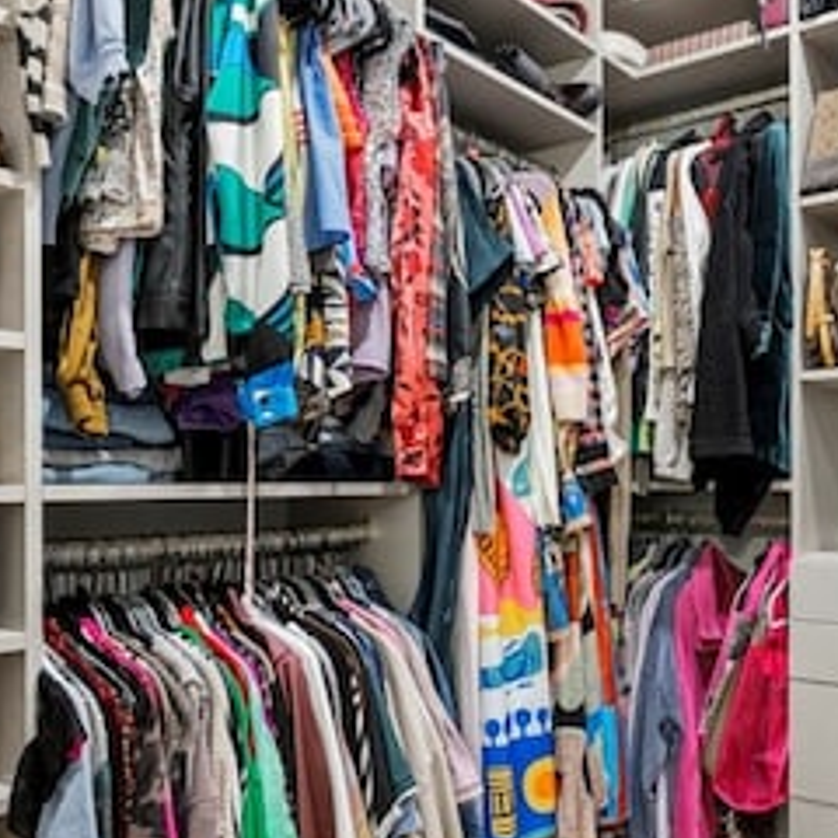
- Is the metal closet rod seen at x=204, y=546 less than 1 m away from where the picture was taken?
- No
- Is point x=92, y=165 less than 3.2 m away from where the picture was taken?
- Yes
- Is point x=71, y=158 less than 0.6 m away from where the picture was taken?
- No
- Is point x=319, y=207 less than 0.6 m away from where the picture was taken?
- No
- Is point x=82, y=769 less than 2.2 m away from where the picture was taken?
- Yes
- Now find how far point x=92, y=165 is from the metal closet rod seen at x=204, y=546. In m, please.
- 0.56 m
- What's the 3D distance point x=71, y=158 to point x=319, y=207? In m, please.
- 0.31 m
